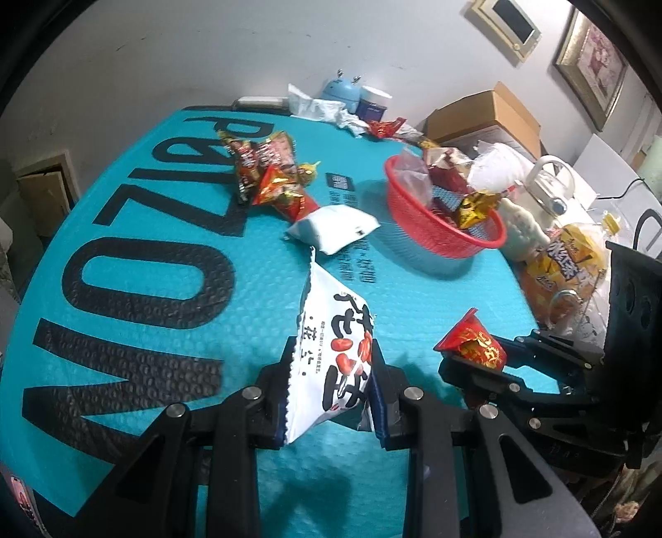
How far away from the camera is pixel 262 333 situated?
17.4cm

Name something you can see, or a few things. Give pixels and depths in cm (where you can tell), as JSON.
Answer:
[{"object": "orange bag", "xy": [567, 265]}, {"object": "white peanut packet", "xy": [331, 352], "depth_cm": 9.6}, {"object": "teal table mat", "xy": [166, 232], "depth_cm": 19.9}, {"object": "cardboard box", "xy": [484, 112], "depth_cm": 37.7}]

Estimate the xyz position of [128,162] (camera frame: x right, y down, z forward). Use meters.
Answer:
(-0.279, -0.163, 0.240)

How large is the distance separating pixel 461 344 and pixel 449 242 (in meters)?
0.14

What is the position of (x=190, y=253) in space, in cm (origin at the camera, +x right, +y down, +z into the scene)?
(-12.0, -2.3, 19.4)

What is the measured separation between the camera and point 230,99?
451mm

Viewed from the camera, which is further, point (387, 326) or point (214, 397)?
point (387, 326)

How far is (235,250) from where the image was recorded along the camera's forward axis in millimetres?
210

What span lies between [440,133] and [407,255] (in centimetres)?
46.2

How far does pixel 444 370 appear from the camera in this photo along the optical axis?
136mm

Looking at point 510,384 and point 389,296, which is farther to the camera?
point 389,296

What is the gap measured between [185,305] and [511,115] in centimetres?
68.1

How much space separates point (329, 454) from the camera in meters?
0.13

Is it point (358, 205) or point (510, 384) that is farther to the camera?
point (358, 205)

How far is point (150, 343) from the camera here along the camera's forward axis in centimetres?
14.1

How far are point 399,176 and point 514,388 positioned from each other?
0.769 ft

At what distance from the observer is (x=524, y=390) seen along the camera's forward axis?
0.10m

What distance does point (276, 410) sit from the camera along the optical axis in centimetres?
7.4
